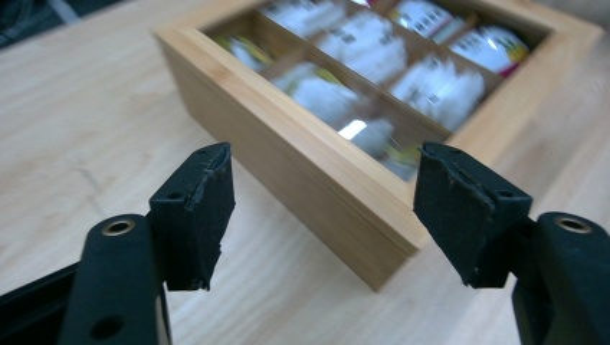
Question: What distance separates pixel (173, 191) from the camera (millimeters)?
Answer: 77

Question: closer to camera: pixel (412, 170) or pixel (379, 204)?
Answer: pixel (379, 204)

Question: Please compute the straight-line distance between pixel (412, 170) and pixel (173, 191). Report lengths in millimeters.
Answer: 170

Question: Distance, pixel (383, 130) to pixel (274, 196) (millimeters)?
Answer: 96

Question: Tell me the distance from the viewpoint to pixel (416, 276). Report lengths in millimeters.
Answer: 212

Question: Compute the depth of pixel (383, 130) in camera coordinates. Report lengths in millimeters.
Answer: 209

